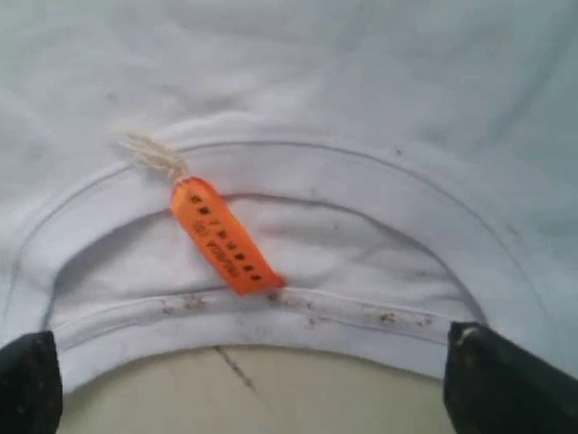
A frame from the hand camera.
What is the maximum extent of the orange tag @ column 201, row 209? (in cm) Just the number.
4.2

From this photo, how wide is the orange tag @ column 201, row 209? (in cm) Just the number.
1.5

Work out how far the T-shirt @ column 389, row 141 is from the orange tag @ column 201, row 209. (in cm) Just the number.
6.0

